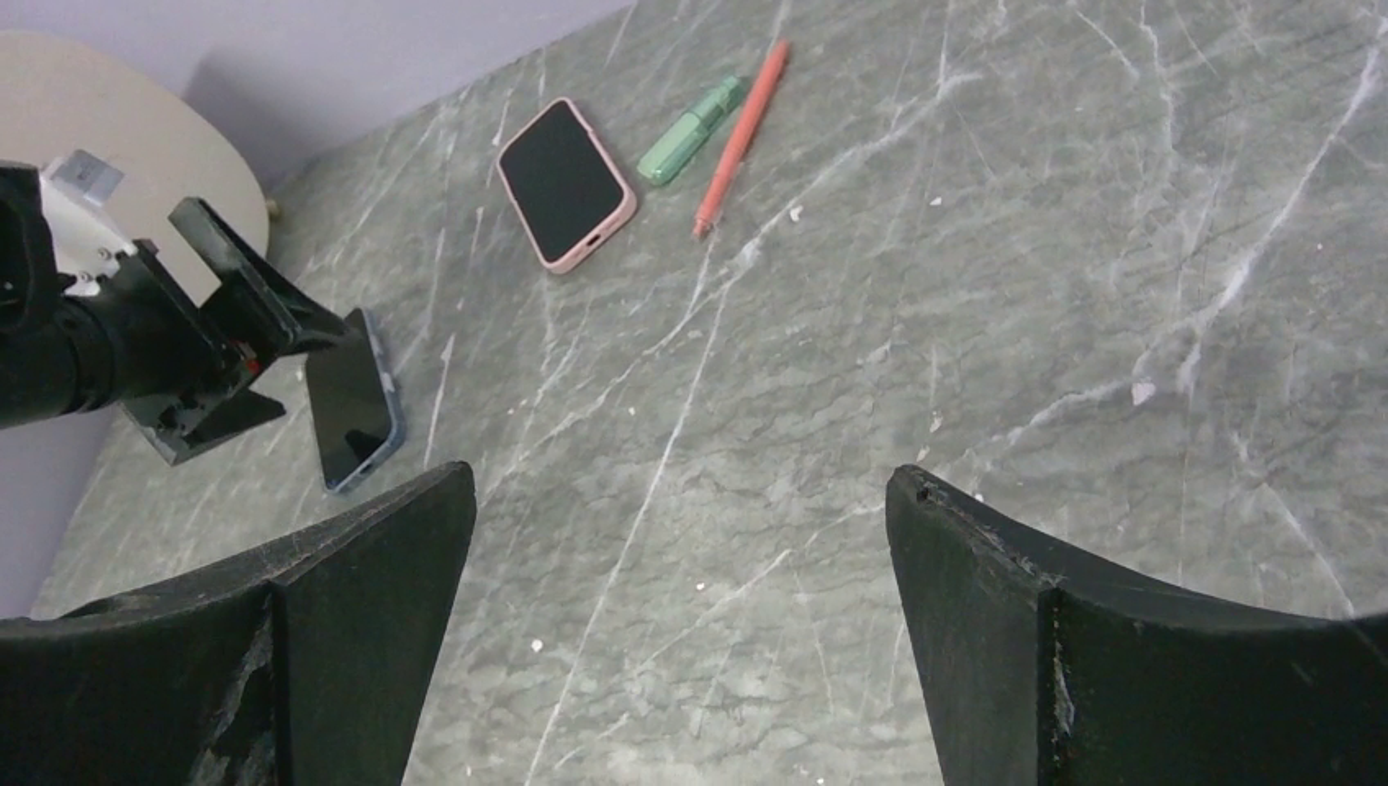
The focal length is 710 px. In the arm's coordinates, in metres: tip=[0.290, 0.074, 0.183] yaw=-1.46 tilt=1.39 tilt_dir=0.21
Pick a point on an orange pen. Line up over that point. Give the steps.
Orange pen: at (773, 66)
Going straight down, the gripper lands at: (908, 617)
Offset right in the image: about -0.033 m
Offset up in the image: about 0.328 m
Image right, in the arm's axes = (cos(yaw), sin(yaw)) = (cos(-1.46), sin(-1.46)) = (0.111, -0.994)
Image up, in the arm's axes = (-sin(yaw), cos(yaw)) = (0.994, 0.111)
Move = offset right * image right + offset up * image up = -0.033 * (0.111, -0.994) + 0.328 * (0.994, 0.111) = (0.322, 0.069) m
Target = tip + move = (0.290, 0.074) + (0.322, 0.069) = (0.612, 0.143) m
Distance to move = sqrt(0.322^2 + 0.069^2) = 0.329 m
Already lined up (within 0.02 m)? 0.329 >= 0.02, so no
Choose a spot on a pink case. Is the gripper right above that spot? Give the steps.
Pink case: at (609, 225)
Going straight down, the gripper lands at: (908, 617)
Offset right in the image: about -0.151 m
Offset up in the image: about 0.252 m
Image right, in the arm's axes = (cos(yaw), sin(yaw)) = (cos(-1.46), sin(-1.46)) = (0.111, -0.994)
Image up, in the arm's axes = (-sin(yaw), cos(yaw)) = (0.994, 0.111)
Move = offset right * image right + offset up * image up = -0.151 * (0.111, -0.994) + 0.252 * (0.994, 0.111) = (0.234, 0.178) m
Target = tip + move = (0.290, 0.074) + (0.234, 0.178) = (0.524, 0.252) m
Distance to move = sqrt(0.234^2 + 0.178^2) = 0.294 m
Lined up (within 0.02 m)? 0.294 >= 0.02, so no
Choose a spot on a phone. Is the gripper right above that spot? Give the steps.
Phone: at (570, 192)
Going straight down, the gripper lands at: (908, 617)
Offset right in the image: about -0.183 m
Offset up in the image: about 0.291 m
Image right, in the arm's axes = (cos(yaw), sin(yaw)) = (cos(-1.46), sin(-1.46)) = (0.111, -0.994)
Image up, in the arm's axes = (-sin(yaw), cos(yaw)) = (0.994, 0.111)
Move = offset right * image right + offset up * image up = -0.183 * (0.111, -0.994) + 0.291 * (0.994, 0.111) = (0.269, 0.214) m
Target = tip + move = (0.290, 0.074) + (0.269, 0.214) = (0.559, 0.288) m
Distance to move = sqrt(0.269^2 + 0.214^2) = 0.344 m
Lined up (within 0.02 m)? 0.344 >= 0.02, so no
